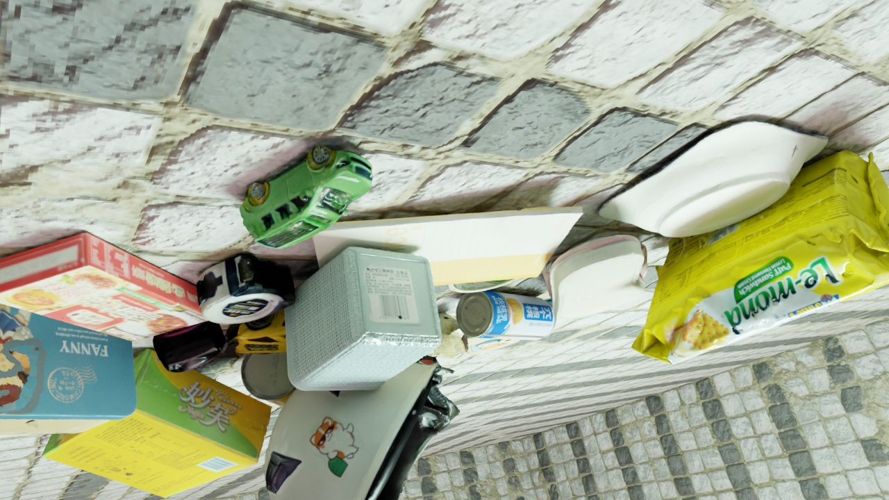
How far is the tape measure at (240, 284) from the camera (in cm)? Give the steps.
Endpoints: (196, 287), (295, 287)
Real size ≈ 7.9 cm
Size in the image = 295 − 196 = 99 px
Focal length ≈ 640 px
Distance = focal length × real size ÷ size in the image = 640 × 7.9 ÷ 99 = 51.1 cm
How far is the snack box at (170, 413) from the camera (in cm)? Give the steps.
Endpoints: (42, 455), (269, 407)
Real size ≈ 25.8 cm
Size in the image = √((269 − 42)² + (455 − 407)²) = 232 px
Distance = focal length × real size ÷ size in the image = 640 × 25.8 ÷ 232 = 71.2 cm
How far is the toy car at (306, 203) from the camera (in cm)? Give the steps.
Endpoints: (248, 231), (367, 160)
Real size ≈ 8.6 cm
Size in the image = √((367 − 248)² + (231 − 160)²) = 139 px
Distance = focal length × real size ÷ size in the image = 640 × 8.6 ÷ 139 = 39.6 cm
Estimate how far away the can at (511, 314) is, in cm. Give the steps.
Endpoints: (456, 313), (554, 317)
Real size ≈ 11.6 cm
Size in the image = √((554 − 456)² + (317 − 313)²) = 98 px
Distance = focal length × real size ÷ size in the image = 640 × 11.6 ÷ 98 = 75.8 cm
